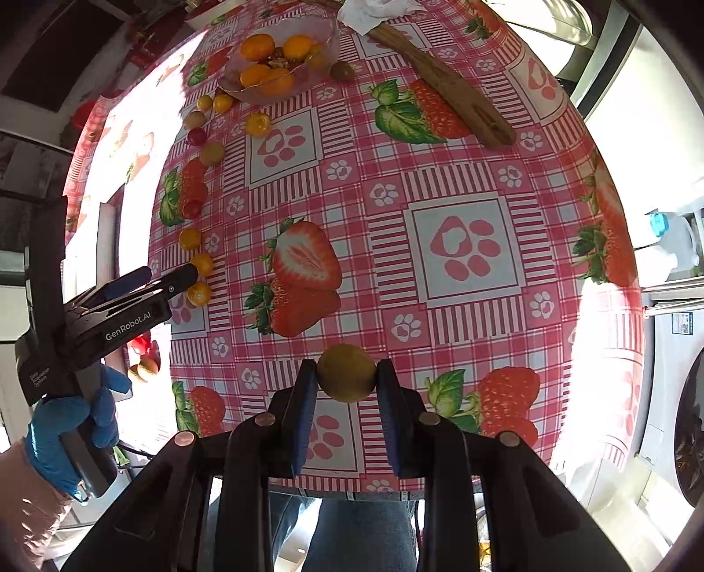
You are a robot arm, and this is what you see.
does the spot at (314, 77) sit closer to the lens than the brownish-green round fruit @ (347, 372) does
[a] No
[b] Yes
[a] No

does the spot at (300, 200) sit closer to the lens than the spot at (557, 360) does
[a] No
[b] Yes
[a] No

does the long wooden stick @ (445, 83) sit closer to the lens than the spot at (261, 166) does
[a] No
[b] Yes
[b] Yes

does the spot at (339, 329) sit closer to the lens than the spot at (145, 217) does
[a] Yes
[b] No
[a] Yes

